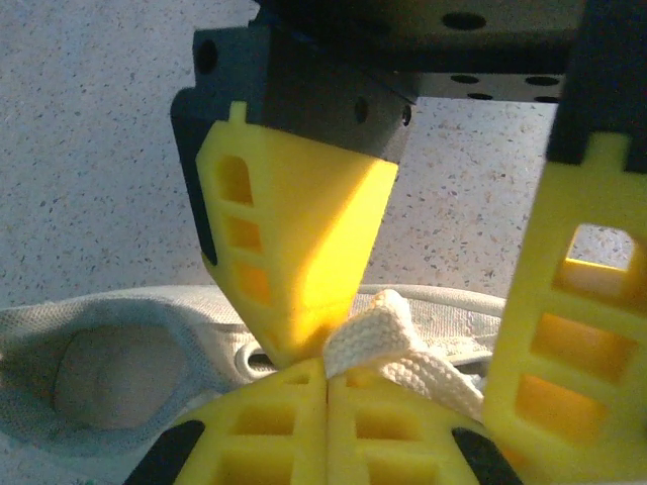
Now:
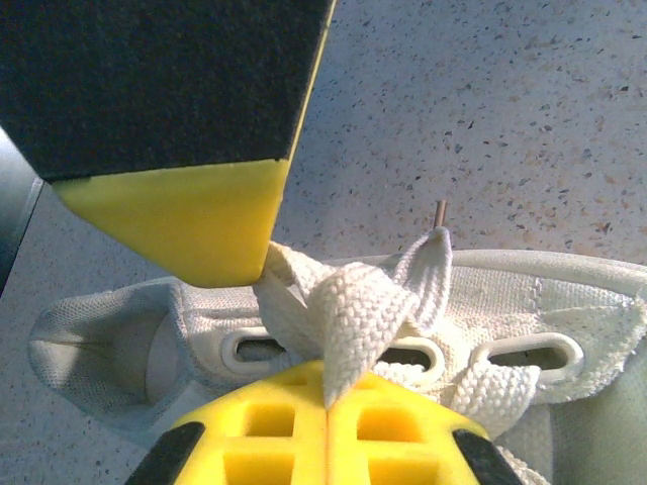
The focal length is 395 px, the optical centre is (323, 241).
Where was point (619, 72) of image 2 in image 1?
[500, 162]
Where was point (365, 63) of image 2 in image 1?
hidden
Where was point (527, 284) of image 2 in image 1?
[463, 315]
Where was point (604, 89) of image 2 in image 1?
[490, 172]
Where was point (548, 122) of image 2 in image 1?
[454, 188]
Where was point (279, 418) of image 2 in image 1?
moved
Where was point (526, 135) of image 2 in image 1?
[438, 195]
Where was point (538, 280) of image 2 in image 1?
[470, 313]
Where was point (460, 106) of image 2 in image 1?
hidden
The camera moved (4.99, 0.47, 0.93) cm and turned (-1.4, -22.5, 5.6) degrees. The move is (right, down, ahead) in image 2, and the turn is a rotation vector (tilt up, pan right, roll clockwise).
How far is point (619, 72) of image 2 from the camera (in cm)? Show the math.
In image 1: (500, 162)
Lens distortion: small
Corrected for the turn = (500, 162) rotated by (1.4, 22.5, -5.6) degrees = (729, 93)
Shift in x = 729 - 619 = 110 px
Pixels from centre = 729 - 323 = 406 px
Depth = (focal length * move right - pixels from centre * move ahead) / shift = (395 * 4.99 - 406 * 0.93) / 110 = (1971.05 - 377.58) / 110 = 1593.47 / 110 = 14.5 cm
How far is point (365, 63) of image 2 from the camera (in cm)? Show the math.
In image 1: hidden, so can't triangulate
Depth by eye ~ 22.2 cm
